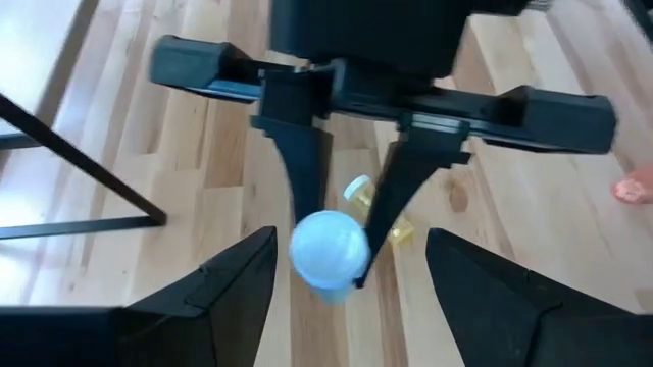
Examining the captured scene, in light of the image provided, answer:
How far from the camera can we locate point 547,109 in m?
0.12

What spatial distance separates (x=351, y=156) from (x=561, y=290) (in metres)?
0.26

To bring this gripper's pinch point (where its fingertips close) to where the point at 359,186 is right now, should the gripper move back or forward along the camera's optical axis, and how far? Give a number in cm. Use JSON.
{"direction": "forward", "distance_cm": 16.6}

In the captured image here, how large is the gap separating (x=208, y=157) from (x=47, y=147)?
0.15 m

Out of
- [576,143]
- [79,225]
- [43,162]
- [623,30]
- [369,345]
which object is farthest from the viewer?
[623,30]

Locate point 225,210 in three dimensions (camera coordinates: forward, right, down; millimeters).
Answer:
(297, -92, 22)

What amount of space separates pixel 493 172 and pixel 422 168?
0.20 meters

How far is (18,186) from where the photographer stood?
0.32m

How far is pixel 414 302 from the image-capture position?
0.841 ft

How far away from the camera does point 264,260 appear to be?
8.7 centimetres

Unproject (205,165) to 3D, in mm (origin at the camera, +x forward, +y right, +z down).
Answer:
(319, -119, -20)

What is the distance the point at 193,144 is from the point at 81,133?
126 millimetres

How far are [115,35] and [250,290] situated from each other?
46.2 centimetres

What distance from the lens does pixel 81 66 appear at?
0.39 metres

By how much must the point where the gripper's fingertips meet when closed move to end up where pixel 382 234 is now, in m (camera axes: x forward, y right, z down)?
(0.034, 0.013, 0.002)

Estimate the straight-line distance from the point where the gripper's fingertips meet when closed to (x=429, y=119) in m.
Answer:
0.06

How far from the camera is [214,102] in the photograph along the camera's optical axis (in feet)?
1.15

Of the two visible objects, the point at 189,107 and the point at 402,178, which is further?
the point at 189,107

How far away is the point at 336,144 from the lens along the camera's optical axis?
0.32 metres

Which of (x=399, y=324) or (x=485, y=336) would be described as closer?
(x=485, y=336)

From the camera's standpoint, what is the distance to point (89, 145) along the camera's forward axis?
33.5 cm

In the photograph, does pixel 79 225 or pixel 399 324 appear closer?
pixel 399 324

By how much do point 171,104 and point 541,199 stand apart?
37.4cm

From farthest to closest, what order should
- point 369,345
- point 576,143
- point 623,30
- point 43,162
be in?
point 623,30 → point 43,162 → point 369,345 → point 576,143

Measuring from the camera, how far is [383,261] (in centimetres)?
27.1

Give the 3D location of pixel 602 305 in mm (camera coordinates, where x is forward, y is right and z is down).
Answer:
(61, 51, 22)

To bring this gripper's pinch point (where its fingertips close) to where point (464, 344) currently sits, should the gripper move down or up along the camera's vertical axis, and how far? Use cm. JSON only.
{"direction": "down", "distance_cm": 2.2}
